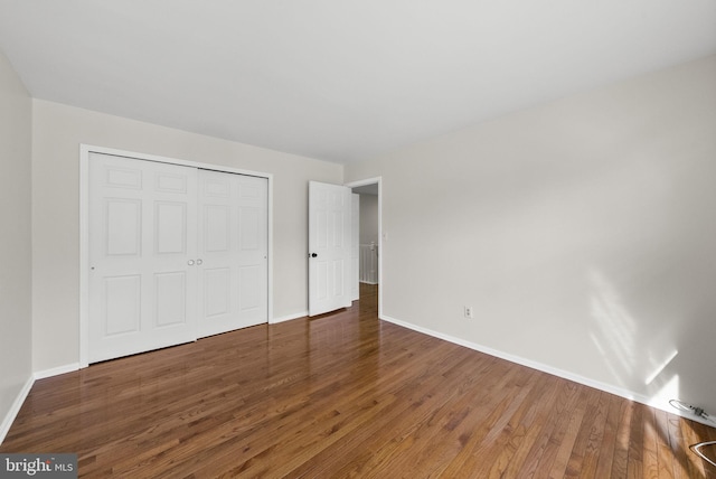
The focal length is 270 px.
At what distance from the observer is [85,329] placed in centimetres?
255

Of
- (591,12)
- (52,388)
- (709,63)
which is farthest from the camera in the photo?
(52,388)

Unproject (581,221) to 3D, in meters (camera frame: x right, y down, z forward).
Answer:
(1.88, -0.16, 2.27)

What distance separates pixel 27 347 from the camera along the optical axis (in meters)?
2.20

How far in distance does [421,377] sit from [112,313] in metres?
3.08

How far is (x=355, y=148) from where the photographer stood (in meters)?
3.73

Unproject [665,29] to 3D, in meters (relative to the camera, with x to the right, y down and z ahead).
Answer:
(1.80, -1.23, 1.58)

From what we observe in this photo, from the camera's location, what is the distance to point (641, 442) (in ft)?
5.38

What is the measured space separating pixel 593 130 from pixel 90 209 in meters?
4.55

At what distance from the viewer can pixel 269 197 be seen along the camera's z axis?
3779 millimetres

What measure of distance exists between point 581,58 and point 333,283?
3.74 meters

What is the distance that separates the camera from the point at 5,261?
175cm

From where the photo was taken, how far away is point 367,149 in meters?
3.79

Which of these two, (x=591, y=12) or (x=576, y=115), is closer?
(x=591, y=12)

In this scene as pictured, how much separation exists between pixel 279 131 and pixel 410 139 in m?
1.59

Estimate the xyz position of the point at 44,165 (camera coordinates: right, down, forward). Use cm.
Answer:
(-276, -65, 237)

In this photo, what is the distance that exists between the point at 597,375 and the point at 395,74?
9.50 ft

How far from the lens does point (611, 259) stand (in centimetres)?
214

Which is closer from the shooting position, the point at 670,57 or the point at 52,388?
the point at 670,57

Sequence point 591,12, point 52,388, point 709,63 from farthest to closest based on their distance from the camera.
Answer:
point 52,388 → point 709,63 → point 591,12

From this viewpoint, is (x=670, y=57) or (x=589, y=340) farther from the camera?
(x=589, y=340)

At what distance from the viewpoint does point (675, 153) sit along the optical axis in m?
1.88

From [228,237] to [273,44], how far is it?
8.01 ft
